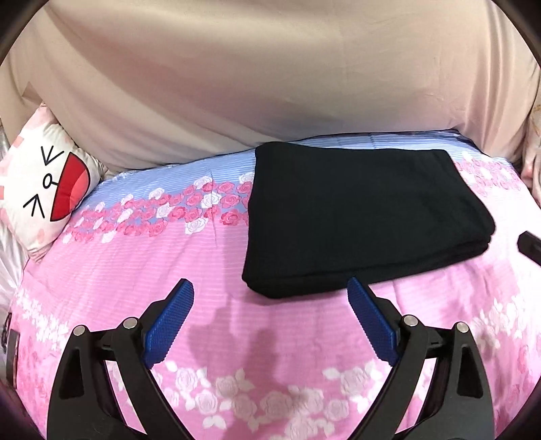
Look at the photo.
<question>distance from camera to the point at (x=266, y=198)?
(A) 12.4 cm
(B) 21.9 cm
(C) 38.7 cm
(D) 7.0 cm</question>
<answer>B</answer>
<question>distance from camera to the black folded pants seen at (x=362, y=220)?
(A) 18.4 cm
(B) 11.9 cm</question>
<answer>A</answer>
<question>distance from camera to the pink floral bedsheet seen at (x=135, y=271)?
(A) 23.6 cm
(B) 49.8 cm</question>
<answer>A</answer>
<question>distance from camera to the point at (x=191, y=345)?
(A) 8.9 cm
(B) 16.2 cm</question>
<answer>B</answer>
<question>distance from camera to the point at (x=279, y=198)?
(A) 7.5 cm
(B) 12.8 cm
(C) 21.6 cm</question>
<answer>C</answer>
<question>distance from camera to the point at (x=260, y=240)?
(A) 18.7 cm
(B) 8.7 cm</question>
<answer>A</answer>
